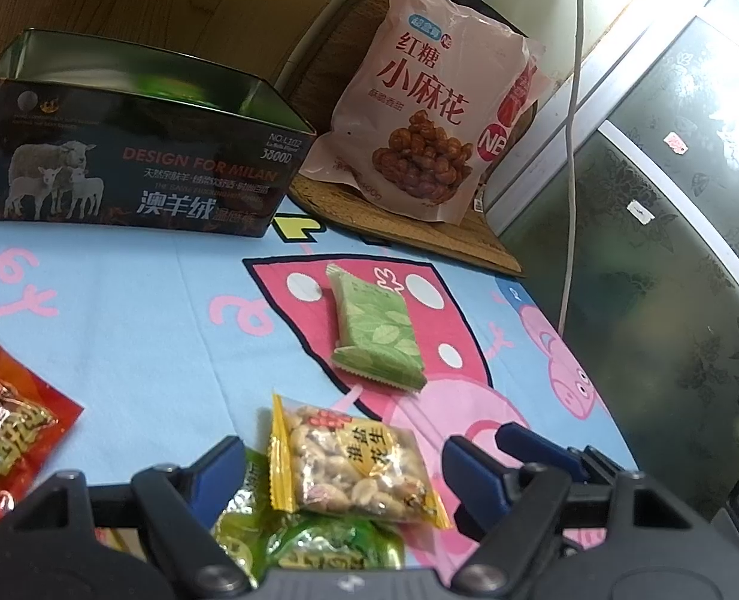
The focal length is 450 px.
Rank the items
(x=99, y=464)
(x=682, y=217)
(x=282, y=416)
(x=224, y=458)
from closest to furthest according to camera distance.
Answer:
(x=224, y=458), (x=99, y=464), (x=282, y=416), (x=682, y=217)

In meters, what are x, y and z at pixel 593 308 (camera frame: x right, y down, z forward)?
(0.323, 0.006, 0.587)

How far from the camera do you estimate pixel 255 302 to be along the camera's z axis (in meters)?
0.259

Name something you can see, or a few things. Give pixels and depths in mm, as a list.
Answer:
- green packet (378,327): 270 mm
- green wrapper (315,546): 156 mm
- peanut bag (351,469): 186 mm
- big pink bag (435,103): 401 mm
- mat (399,229): 425 mm
- open tin (135,169): 218 mm

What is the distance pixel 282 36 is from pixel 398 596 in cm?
43.6

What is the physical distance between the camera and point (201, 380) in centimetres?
19.9

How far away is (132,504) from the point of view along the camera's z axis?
78 millimetres

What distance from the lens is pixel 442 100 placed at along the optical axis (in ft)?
1.321

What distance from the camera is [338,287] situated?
0.288 metres

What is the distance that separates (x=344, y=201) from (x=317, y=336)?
18.2 cm

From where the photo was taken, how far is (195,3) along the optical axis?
0.295 m

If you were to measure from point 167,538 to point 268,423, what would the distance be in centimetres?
14.2

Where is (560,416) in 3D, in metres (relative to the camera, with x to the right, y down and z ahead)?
(0.180, 0.105, 0.380)

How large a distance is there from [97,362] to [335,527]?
0.127m

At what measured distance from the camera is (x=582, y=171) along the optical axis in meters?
0.595

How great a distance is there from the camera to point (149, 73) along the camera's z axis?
11.15 inches

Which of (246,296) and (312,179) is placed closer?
(246,296)

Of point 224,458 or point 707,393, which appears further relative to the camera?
point 707,393
